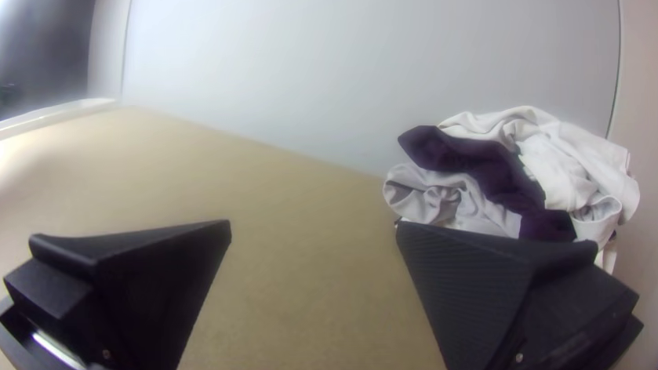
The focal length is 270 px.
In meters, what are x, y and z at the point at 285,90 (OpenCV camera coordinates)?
(-0.115, -0.253, 0.687)

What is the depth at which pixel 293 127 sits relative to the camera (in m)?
0.717

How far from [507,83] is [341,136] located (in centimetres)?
44.6

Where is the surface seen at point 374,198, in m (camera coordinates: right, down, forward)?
(0.081, 0.025, 0.476)

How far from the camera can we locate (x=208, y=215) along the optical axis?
330mm

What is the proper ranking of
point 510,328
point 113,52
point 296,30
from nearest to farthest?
point 510,328 → point 296,30 → point 113,52

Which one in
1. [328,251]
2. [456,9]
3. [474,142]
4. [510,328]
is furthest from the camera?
[456,9]

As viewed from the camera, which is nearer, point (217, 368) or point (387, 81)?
point (217, 368)

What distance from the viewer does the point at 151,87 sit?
2.833 feet

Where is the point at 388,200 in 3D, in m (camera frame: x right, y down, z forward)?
(0.076, 0.020, 0.339)

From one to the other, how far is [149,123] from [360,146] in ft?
1.920

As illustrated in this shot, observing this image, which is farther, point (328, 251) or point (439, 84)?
point (439, 84)

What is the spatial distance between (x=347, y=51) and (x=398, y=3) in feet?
0.589

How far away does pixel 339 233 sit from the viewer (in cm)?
35.9

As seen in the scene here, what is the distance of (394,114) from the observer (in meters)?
0.621

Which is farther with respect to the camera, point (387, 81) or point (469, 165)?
point (387, 81)

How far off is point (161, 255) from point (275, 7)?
0.749 meters

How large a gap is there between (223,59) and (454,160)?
731mm

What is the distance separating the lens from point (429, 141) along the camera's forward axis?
0.951 feet

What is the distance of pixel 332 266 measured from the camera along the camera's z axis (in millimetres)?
297

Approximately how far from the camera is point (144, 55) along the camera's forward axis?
2.714ft

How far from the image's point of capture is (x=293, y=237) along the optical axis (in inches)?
13.17

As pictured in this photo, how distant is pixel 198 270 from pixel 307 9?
2.287 ft
